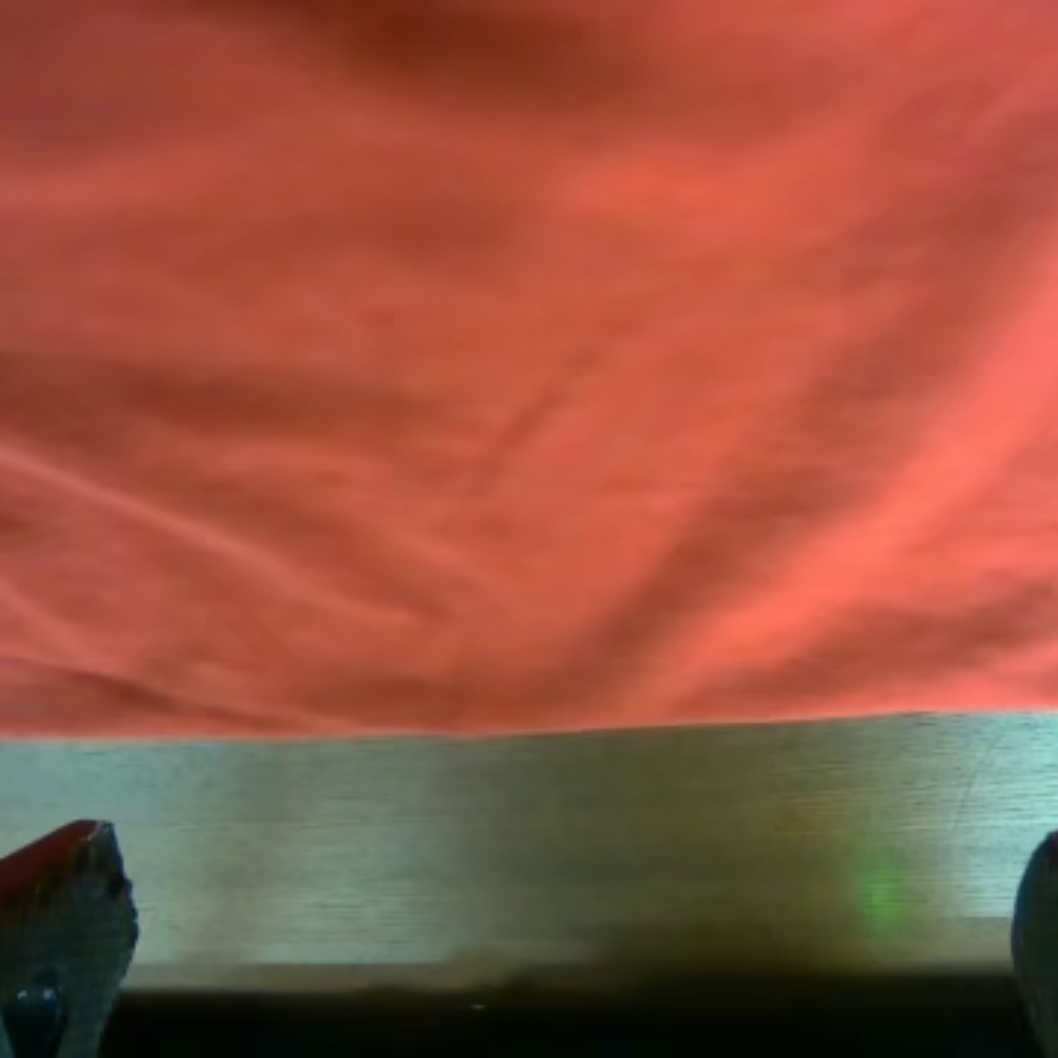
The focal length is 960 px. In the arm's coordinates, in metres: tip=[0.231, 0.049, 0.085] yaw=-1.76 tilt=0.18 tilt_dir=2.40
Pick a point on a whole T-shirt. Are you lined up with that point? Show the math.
Whole T-shirt: pixel (298, 365)
Spot straight below the gripper: (628, 428)
Error right in the image ≈ -0.061 m
Error up in the image ≈ 0.010 m
Image right, in the arm's axes = (cos(yaw), sin(yaw)) = (cos(-1.76), sin(-1.76)) = (-0.188, -0.982)
Image up, in the arm's axes = (-sin(yaw), cos(yaw)) = (0.982, -0.188)
Move = error right × image right + error up × image up = -0.061 × (-0.188, -0.982) + 0.010 × (0.982, -0.188) = (0.021, 0.058) m
Target = tip + move = (0.231, 0.049) + (0.021, 0.058) = (0.252, 0.107) m
Distance to move = √(0.021² + 0.058²) = 0.062 m
Lined up (within 0.02 m)? 0.062 ≥ 0.02, so no
